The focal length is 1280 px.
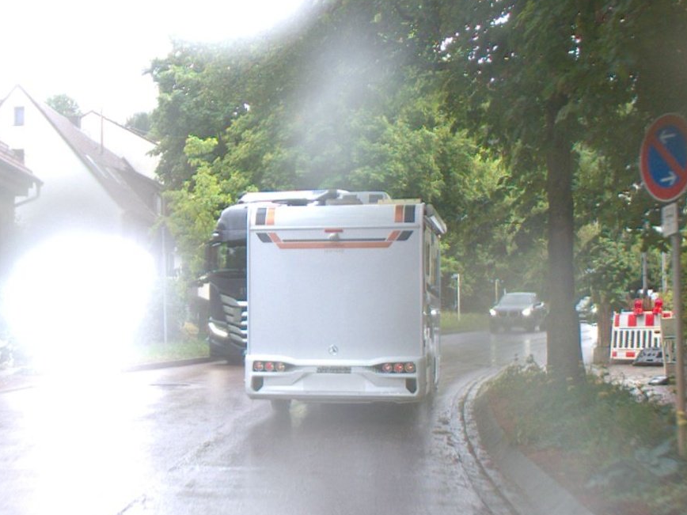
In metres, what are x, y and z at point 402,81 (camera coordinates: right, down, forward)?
(0.76, -2.18, 16.89)

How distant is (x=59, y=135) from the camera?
47537 mm

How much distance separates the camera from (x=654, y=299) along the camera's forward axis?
88.7ft

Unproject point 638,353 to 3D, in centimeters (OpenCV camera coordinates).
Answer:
(604, 189, 2695)

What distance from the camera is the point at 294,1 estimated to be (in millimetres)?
13662

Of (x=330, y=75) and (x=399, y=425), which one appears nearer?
(x=399, y=425)

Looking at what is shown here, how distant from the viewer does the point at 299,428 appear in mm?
15333

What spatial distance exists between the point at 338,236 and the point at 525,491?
18.9ft

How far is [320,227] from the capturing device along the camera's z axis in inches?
612

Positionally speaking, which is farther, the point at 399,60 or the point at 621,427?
the point at 399,60

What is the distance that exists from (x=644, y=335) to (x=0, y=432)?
16.2m

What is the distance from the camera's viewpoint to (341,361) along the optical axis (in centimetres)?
1544

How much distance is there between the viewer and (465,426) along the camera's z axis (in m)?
15.0

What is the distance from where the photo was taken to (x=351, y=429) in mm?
15338

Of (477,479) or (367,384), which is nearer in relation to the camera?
(477,479)

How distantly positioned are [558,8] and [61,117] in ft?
149

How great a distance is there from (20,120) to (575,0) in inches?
1672

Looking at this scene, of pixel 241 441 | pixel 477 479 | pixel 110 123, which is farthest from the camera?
pixel 110 123

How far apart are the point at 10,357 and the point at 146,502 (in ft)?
66.2

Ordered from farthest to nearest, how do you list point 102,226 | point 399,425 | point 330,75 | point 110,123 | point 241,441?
point 110,123 > point 102,226 > point 330,75 > point 399,425 > point 241,441

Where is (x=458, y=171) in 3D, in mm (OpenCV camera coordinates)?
(4334, -3132, 49459)

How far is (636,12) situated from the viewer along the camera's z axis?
25.7 feet

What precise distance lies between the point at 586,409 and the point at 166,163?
1622 inches
